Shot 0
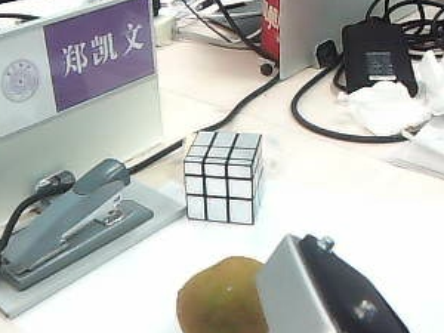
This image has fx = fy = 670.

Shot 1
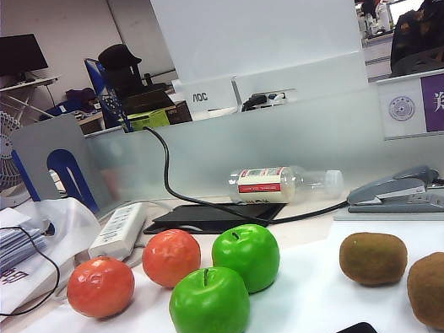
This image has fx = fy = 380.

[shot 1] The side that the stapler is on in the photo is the right.
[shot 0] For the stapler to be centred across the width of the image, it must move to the right.
